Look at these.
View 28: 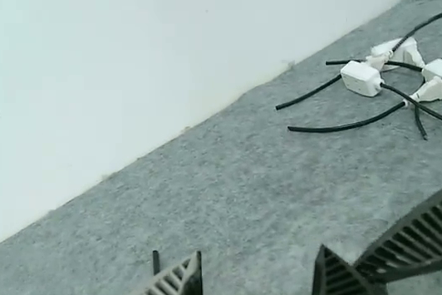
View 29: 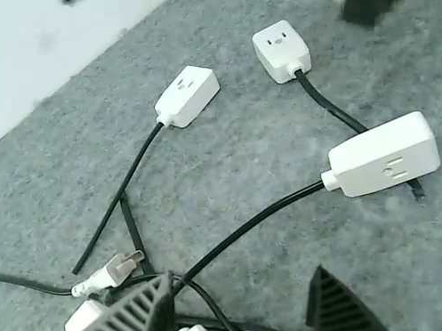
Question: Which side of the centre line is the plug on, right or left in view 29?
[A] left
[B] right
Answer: B

